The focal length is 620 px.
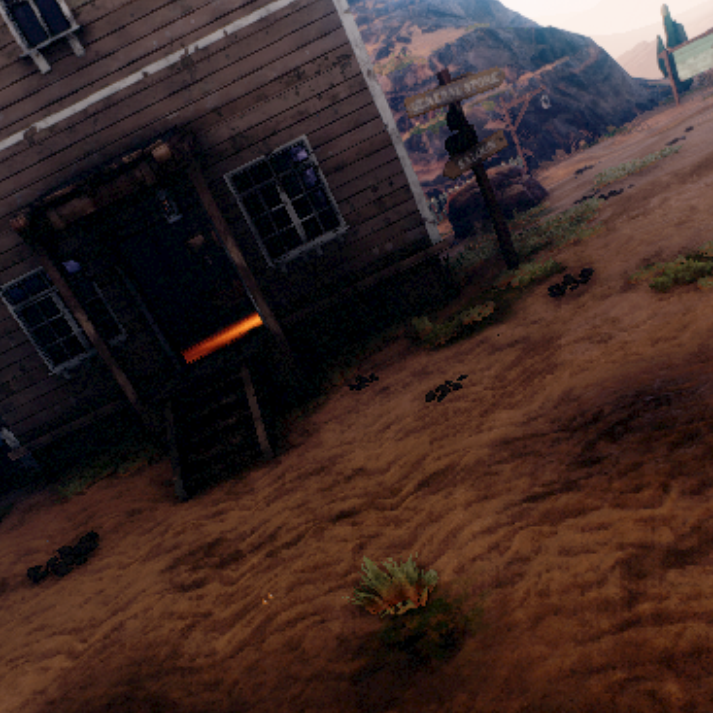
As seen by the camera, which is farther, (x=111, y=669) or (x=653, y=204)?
(x=653, y=204)

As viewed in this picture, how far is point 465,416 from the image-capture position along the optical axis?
5.80 m

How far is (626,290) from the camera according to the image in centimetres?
733

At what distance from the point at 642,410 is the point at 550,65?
31719mm

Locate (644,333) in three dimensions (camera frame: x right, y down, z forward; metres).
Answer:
(2.74, -0.19, 5.84)

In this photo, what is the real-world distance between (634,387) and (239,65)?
7900mm

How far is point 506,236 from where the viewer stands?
35.3ft

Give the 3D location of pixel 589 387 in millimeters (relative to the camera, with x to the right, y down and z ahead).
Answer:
(1991, 292, 5185)

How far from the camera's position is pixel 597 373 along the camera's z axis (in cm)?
537

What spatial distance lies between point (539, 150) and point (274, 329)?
21568 millimetres

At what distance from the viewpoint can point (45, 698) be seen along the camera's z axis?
4.40 meters

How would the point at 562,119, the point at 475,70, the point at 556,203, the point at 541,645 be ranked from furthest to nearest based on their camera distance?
the point at 475,70 > the point at 562,119 > the point at 556,203 > the point at 541,645

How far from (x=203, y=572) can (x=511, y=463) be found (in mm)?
2757

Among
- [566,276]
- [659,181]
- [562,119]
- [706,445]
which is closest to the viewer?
[706,445]

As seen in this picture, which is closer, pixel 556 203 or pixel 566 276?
pixel 566 276

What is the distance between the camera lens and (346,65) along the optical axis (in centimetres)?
1013

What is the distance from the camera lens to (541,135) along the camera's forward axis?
90.0ft

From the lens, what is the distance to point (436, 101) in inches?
403

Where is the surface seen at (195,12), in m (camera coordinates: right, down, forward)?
(-2.26, -4.79, 9.92)

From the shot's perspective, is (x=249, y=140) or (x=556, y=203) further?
(x=556, y=203)

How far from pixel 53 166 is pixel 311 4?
451cm

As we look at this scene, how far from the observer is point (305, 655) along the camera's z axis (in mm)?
3468

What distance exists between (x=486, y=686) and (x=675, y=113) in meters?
27.7
